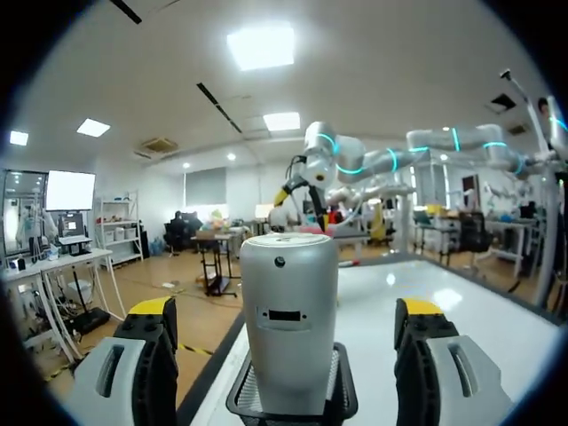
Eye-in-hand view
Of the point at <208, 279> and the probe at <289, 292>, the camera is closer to the probe at <289, 292>.
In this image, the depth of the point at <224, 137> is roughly 3.51 m.
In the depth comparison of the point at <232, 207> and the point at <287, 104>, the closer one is the point at <287, 104>.
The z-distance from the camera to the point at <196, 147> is 3.83 m.
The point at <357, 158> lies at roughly 0.58 m from the camera.
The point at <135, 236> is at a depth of 3.42 m.
